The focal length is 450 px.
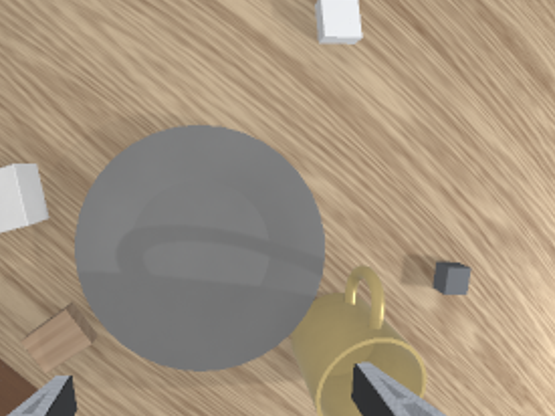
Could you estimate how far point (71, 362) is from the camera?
36.8 cm

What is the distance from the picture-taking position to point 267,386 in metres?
0.396

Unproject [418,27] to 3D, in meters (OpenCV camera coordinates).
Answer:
(0.133, -0.164, 0.384)

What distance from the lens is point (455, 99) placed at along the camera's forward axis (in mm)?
394

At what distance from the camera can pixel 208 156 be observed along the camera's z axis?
0.357 m

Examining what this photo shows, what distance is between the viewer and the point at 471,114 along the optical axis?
398 millimetres

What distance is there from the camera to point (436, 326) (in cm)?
41.4

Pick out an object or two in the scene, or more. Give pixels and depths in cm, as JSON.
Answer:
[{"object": "plate", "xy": [200, 247], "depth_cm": 37.1}, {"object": "cube", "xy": [451, 277], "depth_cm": 38.3}, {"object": "block", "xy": [5, 198], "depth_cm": 30.1}, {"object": "mug", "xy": [340, 334], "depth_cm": 31.1}]

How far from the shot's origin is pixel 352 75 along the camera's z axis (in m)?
0.379

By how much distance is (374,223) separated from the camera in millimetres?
394

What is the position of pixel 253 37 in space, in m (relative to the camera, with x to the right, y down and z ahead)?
(-0.017, -0.143, 0.364)
